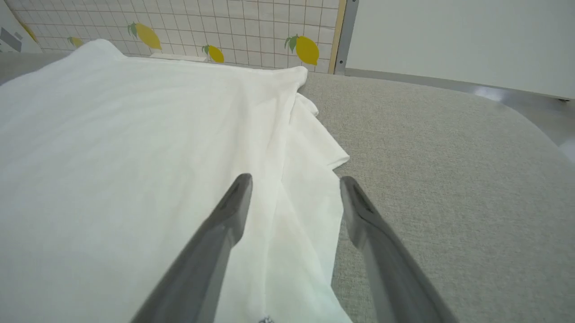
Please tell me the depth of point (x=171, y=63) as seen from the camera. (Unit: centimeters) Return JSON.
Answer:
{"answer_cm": 30.4}
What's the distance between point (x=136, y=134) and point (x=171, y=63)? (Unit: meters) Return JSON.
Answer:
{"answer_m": 0.155}
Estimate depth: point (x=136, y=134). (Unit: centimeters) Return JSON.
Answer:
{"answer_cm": 19.9}
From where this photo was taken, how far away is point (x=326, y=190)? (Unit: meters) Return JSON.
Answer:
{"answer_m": 0.166}
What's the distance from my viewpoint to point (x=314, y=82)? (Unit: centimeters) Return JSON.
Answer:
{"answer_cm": 29.0}
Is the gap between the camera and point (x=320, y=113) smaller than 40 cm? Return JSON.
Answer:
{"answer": true}
